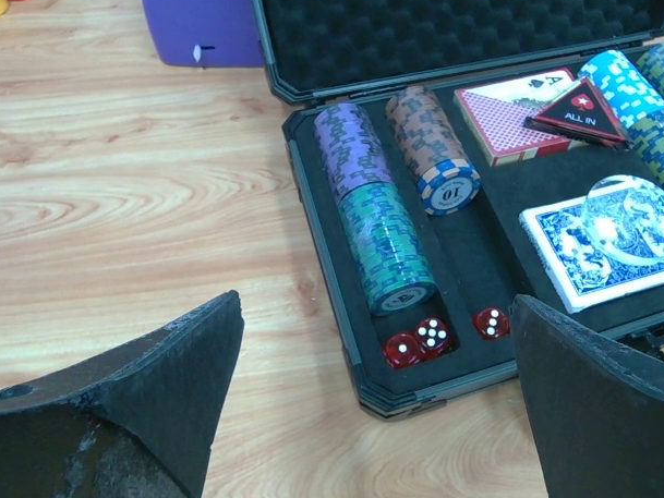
- As seen in the photo, which lies farther from the camera: the surface at (37, 270) or the surface at (591, 482)? Use a full sentence.
- Looking at the surface at (37, 270) and the surface at (591, 482), the one further back is the surface at (37, 270).
- Which one's further back, the surface at (486, 409) or the surface at (145, 316)? Use a full sentence.
- Comparing the surface at (145, 316) and the surface at (486, 409), the more distant object is the surface at (145, 316).
- Can you tell if the surface at (499, 331) is closer to the camera than the surface at (213, 215)? (Y/N)
- Y
